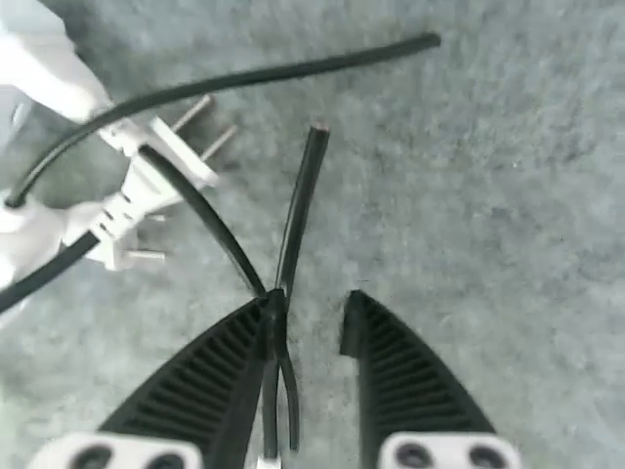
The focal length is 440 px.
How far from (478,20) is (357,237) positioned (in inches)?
2.89

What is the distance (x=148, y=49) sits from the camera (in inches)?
5.29

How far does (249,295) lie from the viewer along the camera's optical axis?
0.155 m

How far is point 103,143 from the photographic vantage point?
0.143 m

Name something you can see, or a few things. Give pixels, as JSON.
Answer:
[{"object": "black cord", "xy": [293, 214]}]

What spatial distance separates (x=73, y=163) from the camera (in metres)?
0.146

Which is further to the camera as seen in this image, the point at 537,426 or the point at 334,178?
the point at 537,426

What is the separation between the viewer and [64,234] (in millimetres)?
142

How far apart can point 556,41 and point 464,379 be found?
114 mm

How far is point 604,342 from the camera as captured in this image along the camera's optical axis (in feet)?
0.503

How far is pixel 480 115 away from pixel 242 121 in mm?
73

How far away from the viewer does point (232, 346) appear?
10.2 centimetres

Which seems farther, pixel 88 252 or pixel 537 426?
pixel 537 426

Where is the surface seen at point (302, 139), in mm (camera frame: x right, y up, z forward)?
(-6, 30, 139)

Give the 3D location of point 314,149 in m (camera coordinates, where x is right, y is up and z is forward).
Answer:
(-0.002, 0.027, 0.139)

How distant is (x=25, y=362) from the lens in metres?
0.169

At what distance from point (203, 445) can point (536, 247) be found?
0.387 feet
